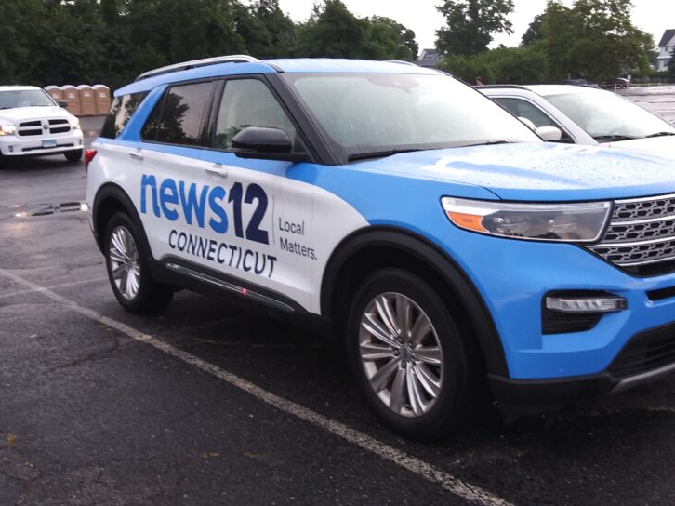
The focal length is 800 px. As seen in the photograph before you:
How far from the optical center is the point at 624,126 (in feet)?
25.9

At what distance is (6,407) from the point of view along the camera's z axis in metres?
4.65

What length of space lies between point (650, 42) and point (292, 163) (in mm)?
61049

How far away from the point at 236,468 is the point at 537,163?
2.10 meters

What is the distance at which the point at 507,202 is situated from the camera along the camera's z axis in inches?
136

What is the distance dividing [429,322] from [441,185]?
634mm

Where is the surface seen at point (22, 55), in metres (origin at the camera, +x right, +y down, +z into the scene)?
(-17.11, -10.75, 44.88)

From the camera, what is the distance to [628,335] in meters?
3.35

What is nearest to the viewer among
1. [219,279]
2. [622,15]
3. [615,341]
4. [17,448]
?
[615,341]

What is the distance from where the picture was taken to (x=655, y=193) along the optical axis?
3.57m

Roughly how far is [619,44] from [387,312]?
58128 millimetres

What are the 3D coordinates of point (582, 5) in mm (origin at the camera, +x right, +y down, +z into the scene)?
(17820, -18021, 57955)

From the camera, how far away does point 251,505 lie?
3426 mm

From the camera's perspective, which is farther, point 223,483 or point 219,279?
point 219,279

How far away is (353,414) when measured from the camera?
14.3 ft

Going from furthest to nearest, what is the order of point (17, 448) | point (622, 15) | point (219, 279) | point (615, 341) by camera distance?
point (622, 15), point (219, 279), point (17, 448), point (615, 341)

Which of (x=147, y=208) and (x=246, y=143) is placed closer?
(x=246, y=143)

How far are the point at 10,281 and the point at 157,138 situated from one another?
9.58 ft

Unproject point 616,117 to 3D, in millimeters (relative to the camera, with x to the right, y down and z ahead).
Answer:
(2842, -1377, 8069)

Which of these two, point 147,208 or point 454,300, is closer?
point 454,300

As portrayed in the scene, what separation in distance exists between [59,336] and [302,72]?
275 centimetres

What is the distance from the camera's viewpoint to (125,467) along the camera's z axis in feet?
12.6

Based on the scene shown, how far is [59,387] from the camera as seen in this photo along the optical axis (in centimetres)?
496
